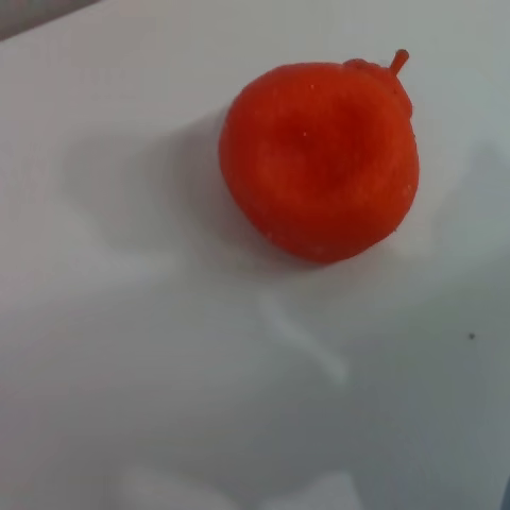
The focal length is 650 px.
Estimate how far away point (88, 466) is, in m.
0.25
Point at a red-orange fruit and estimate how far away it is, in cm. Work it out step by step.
Location: (320, 159)
Opposite edges: (307, 63), (333, 262)
Span in the image = √((333 − 307)² + (262 − 63)²) = 201 px
Real span ≈ 8.1 cm
Depth = focal length × real span / span in the image = 650 × 8.1 / 201 = 26.2 cm
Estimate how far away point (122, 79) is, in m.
0.30
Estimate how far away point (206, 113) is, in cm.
30.0
